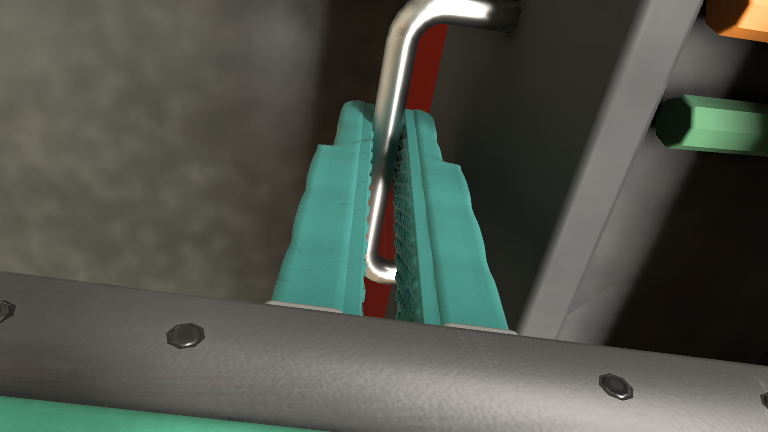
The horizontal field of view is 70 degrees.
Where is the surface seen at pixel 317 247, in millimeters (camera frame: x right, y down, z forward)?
(-14, 6, 113)

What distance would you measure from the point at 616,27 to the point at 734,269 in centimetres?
26.0

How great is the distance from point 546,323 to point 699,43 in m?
0.158

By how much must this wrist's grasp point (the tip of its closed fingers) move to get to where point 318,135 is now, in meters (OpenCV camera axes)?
(-0.120, -0.118, 0.804)

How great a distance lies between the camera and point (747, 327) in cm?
35.4

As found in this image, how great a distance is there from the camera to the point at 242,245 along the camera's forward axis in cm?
110.1

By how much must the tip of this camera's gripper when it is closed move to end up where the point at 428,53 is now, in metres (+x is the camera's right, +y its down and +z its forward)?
(0.060, -0.190, 0.539)

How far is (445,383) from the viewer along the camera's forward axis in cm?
7.1

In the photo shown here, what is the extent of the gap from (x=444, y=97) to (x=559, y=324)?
0.106 meters

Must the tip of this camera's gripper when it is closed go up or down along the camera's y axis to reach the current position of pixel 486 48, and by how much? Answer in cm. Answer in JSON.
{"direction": "up", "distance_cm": 2.8}

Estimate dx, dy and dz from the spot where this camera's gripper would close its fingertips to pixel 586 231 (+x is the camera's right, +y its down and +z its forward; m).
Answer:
(0.054, 0.034, -0.059)

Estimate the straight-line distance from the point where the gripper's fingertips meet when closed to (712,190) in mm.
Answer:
188

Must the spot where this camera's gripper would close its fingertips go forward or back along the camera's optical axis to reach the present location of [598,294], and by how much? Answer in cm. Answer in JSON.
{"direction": "forward", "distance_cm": 10.3}

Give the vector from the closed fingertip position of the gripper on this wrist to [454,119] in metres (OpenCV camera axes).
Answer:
(0.028, -0.008, 0.009)

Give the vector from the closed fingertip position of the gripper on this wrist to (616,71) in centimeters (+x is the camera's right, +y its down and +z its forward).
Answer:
(5.3, -0.3, -8.1)

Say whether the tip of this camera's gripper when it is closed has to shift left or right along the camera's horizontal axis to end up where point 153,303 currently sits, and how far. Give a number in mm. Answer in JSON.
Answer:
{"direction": "left", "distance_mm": 32}

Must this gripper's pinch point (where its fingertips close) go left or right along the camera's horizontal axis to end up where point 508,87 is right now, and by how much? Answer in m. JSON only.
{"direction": "right", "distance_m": 0.039}

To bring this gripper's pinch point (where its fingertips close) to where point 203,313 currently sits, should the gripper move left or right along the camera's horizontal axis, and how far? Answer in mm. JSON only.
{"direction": "left", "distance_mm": 25}

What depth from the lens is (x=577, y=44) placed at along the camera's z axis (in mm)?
138

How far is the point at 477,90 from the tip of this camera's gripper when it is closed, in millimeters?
38
